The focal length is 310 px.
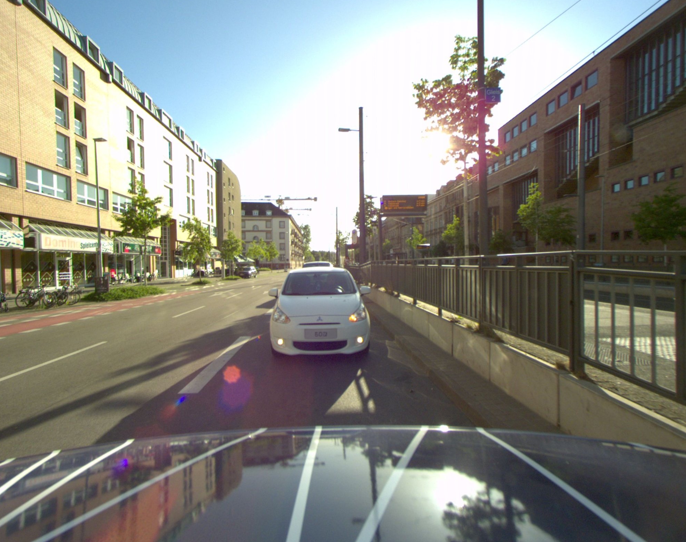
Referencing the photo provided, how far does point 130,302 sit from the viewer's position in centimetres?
1571

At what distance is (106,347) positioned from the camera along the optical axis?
21.4 feet

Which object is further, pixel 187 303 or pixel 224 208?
pixel 224 208

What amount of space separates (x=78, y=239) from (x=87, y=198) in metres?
3.79

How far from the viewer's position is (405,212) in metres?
11.6

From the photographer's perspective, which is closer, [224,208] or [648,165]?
[648,165]

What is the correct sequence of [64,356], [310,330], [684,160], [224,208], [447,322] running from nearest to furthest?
[310,330] < [447,322] < [64,356] < [684,160] < [224,208]

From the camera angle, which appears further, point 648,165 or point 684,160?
point 648,165

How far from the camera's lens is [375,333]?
24.4 ft

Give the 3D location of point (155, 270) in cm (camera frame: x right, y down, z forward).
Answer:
(-2057, -6, 3270)

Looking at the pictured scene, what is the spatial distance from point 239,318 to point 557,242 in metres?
35.0

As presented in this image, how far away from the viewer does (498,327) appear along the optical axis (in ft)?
12.2

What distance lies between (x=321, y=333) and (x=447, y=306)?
2033 millimetres

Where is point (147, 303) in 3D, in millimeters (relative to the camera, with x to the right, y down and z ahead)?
(-9959, 1630, 15142)

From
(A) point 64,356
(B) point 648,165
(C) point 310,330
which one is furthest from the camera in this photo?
(B) point 648,165

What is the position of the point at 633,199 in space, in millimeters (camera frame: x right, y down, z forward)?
(24786, -6134, 29146)

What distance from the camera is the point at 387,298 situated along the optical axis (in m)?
8.95

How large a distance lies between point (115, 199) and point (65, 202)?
9.61 m

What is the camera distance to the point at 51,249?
18377 millimetres

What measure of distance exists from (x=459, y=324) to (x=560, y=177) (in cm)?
4758

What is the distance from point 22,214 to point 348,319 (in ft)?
74.4

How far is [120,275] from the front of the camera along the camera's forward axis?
26.5 meters

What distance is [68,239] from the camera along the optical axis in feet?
64.6
